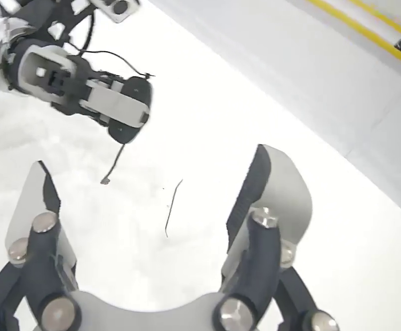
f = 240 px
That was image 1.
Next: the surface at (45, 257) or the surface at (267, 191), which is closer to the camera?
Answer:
It's the surface at (45, 257).
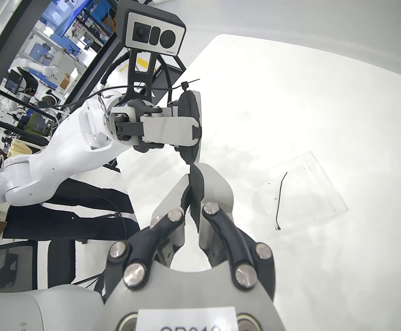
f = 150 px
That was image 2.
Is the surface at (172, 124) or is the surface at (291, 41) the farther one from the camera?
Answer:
The surface at (291, 41) is further away.
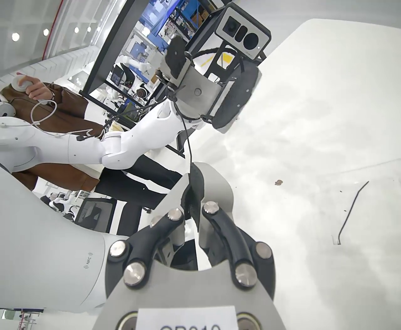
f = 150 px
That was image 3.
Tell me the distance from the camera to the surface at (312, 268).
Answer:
197 millimetres or so.
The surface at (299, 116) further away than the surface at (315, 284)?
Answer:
yes
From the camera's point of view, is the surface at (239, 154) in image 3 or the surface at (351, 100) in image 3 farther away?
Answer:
The surface at (239, 154) in image 3 is the more distant one.
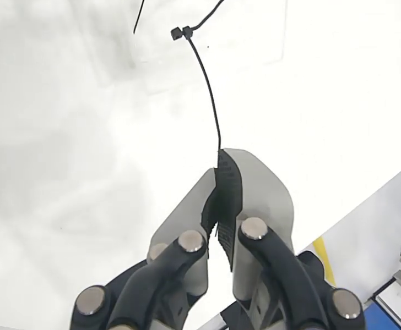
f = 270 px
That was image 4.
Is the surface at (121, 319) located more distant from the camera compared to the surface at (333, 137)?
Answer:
no
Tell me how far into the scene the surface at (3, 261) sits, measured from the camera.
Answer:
225 millimetres or so.
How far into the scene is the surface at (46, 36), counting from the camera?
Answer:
That's 148 millimetres.
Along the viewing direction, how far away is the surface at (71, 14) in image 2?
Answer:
Estimated at 2187 millimetres.
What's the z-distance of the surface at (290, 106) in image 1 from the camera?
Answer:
I'd estimate 1353 millimetres.
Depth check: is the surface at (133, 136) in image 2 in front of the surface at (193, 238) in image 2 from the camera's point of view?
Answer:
yes
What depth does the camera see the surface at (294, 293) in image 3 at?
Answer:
The camera is 199 millimetres from the surface at (294, 293) in image 3.
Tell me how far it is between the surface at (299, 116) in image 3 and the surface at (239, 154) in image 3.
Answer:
Around 157 millimetres, point to point.
